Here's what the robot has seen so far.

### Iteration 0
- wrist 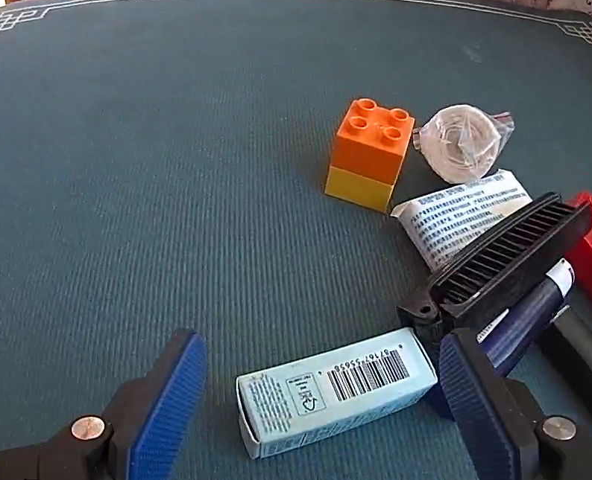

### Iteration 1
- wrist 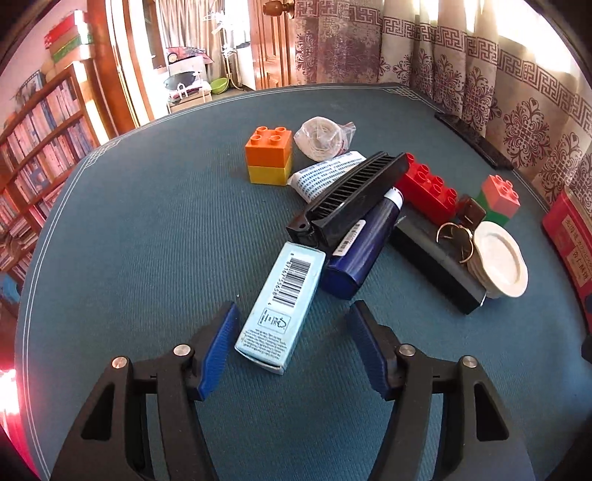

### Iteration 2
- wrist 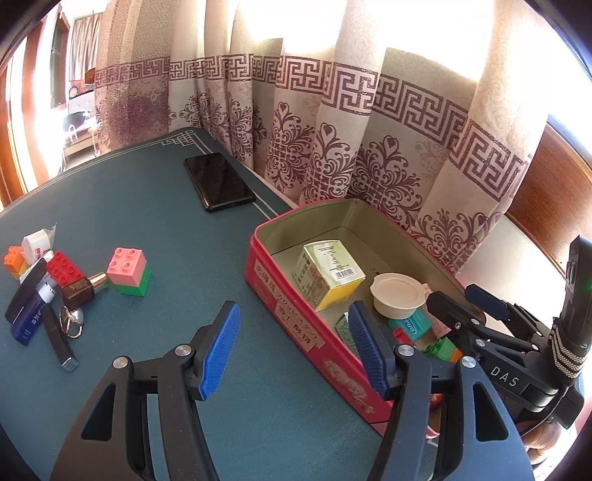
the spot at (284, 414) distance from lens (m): 0.151
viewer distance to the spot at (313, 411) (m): 0.156
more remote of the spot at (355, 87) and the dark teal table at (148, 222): dark teal table at (148, 222)
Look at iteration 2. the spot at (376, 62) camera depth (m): 0.147
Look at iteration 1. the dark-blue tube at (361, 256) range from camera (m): 0.119
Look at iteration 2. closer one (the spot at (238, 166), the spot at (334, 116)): spot at (334, 116)
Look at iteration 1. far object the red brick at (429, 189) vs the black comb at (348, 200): red brick
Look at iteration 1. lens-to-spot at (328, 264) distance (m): 0.117
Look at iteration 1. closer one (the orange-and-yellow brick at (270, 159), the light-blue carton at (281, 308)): light-blue carton
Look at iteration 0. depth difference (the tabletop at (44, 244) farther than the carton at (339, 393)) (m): 0.054
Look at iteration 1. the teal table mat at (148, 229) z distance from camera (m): 0.167
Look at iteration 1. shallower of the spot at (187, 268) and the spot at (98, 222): spot at (187, 268)
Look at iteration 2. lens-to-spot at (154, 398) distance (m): 0.133
